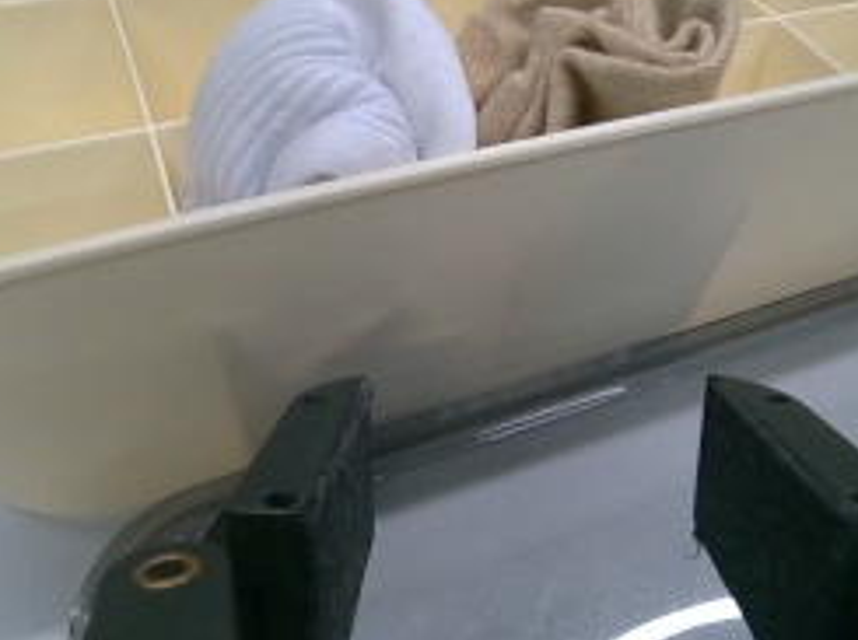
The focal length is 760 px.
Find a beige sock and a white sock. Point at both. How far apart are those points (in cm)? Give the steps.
Beige sock: at (593, 50), depth ≈ 14.8 cm
White sock: at (320, 106), depth ≈ 15.1 cm
Offset in the image plane ≈ 5.5 cm
Depth offset = 15.1 - 14.8 = 0.3 cm
Distance = sqrt(offset in the image plane^2 + depth offset^2) = sqrt(5.5^2 + 0.3^2) = 5.5 cm
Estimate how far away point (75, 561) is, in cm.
15.5
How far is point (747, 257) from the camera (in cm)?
18.3
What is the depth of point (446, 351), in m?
0.161
